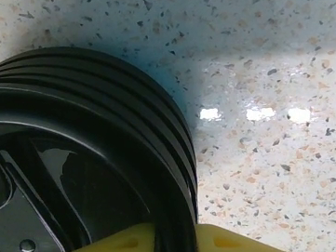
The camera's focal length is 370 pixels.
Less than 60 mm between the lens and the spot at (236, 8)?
No.
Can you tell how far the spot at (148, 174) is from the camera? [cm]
8.1 cm.
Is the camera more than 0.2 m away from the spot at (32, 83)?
No.
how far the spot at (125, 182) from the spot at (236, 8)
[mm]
73 mm.
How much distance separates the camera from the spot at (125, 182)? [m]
0.081 m.
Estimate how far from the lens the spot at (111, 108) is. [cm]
8.6 cm.
